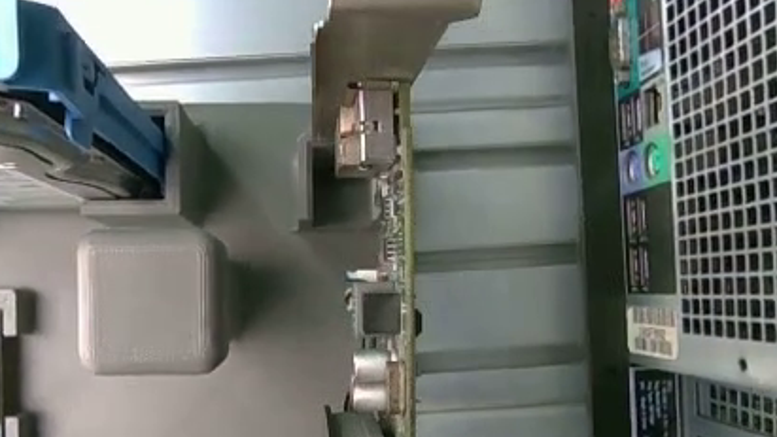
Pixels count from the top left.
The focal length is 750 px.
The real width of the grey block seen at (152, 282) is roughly 30 millimeters.
